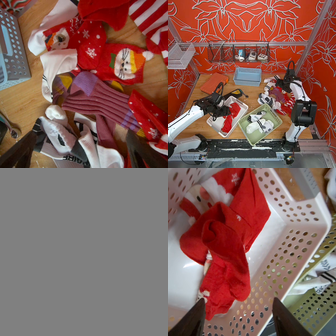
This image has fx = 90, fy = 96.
Distance from the fingertips to the white perforated plastic basket seen at (x=295, y=237): 16.6 cm.
